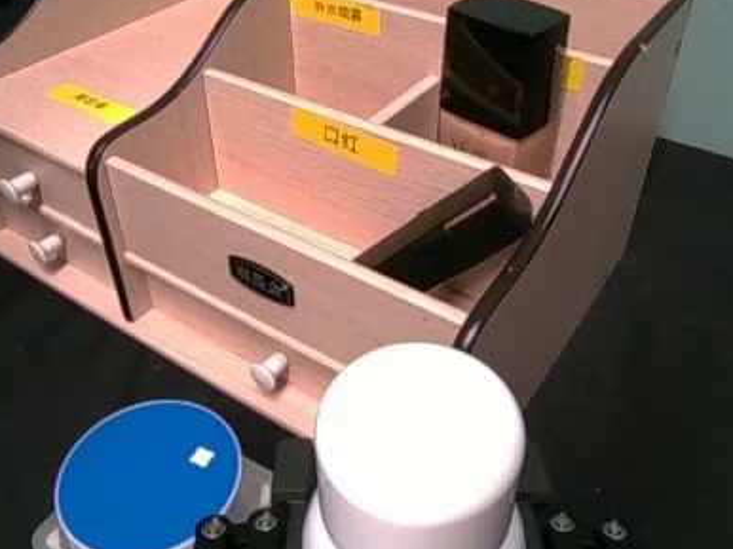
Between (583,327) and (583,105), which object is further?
(583,327)

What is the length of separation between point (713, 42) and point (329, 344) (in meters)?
0.32

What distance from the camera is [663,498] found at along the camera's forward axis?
0.28 m

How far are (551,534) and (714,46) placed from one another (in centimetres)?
38.4

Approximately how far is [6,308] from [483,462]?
30.3cm

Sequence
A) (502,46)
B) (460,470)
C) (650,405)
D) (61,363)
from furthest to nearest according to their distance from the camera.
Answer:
(61,363)
(650,405)
(502,46)
(460,470)

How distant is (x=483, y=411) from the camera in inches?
4.92

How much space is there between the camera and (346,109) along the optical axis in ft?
1.18

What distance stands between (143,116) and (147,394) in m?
0.12

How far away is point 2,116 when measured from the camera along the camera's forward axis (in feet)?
1.07

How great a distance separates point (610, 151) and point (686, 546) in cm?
14.2

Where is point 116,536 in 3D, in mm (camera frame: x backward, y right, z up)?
(-211, -69, -73)

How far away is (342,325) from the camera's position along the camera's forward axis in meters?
0.25

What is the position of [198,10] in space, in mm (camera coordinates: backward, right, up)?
(-422, -97, 152)

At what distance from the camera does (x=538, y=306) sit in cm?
25.9

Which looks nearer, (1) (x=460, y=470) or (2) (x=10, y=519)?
(1) (x=460, y=470)

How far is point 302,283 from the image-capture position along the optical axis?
0.25 meters

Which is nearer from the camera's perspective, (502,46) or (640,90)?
(502,46)

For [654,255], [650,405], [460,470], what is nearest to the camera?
[460,470]

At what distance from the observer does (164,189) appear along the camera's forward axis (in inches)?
10.63

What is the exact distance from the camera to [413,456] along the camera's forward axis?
0.392 ft

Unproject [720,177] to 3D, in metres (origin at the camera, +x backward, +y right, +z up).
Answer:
(-0.434, 0.208, 0.057)

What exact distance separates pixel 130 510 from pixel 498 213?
0.458 feet
